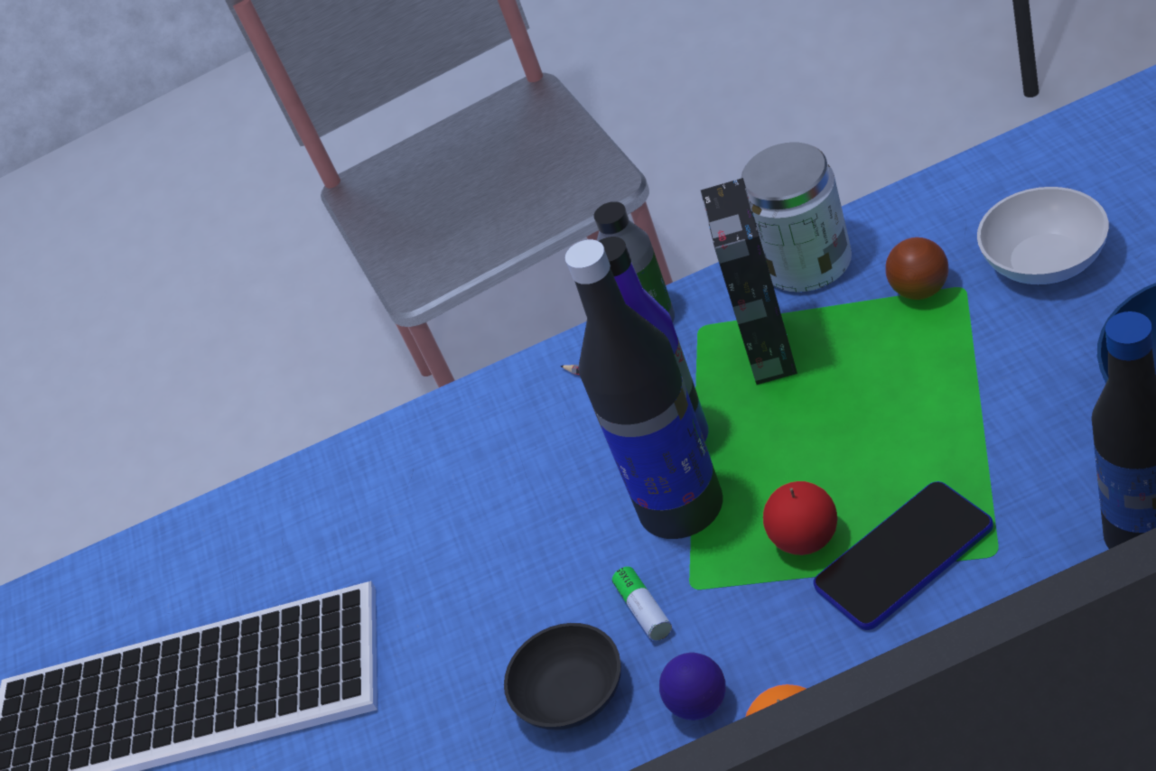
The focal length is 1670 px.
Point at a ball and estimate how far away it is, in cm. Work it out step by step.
Location: (917, 268)
Endpoints: (894, 246), (939, 290)
Size in the image = √((939 - 894)² + (290 - 246)²) = 63 px
True size ≈ 5.6 cm
Depth = focal length · true size / size in the image = 1670 · 5.6 / 63 = 148.4 cm
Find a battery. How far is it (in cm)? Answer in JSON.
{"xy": [641, 603], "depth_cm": 136.1}
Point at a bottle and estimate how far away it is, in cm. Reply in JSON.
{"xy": [1127, 431], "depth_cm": 117.8}
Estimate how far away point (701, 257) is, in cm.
306.0
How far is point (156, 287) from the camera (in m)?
3.48
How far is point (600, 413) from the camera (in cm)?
132.9
